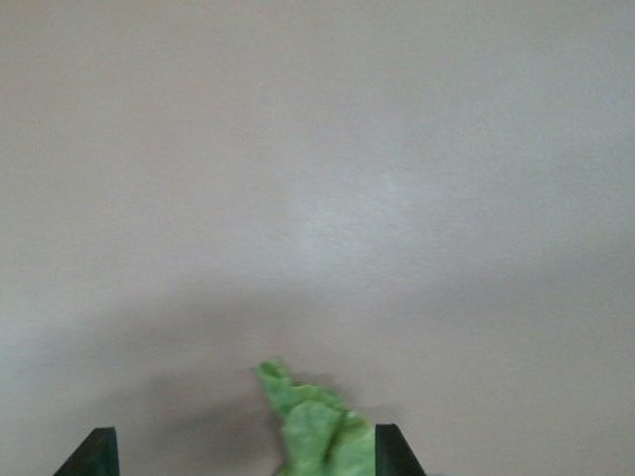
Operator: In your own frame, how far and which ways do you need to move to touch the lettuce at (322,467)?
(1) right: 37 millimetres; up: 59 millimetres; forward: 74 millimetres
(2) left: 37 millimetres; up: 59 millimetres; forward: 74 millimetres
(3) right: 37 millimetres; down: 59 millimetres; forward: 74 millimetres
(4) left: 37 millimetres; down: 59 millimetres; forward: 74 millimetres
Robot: (3)
